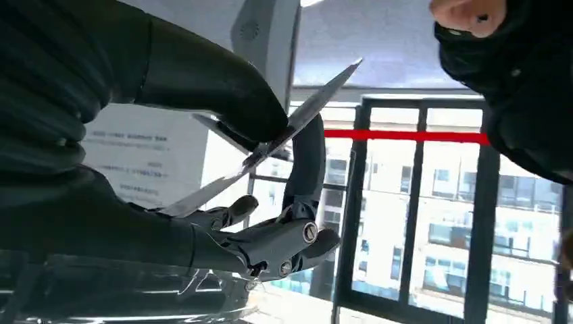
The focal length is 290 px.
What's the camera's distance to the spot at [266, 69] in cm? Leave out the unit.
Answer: 114.9
